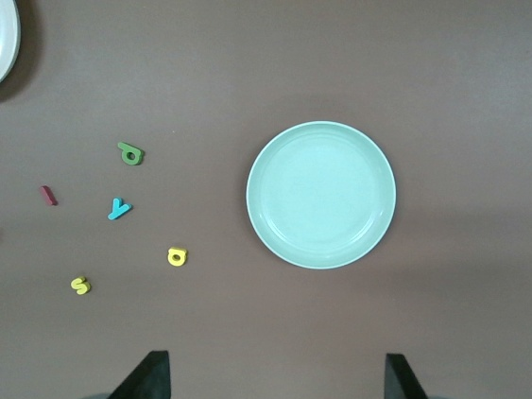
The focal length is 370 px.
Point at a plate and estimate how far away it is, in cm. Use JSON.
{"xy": [322, 193], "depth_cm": 50.6}
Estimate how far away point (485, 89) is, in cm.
47.7
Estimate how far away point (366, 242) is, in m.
0.508
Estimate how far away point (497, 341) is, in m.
0.564
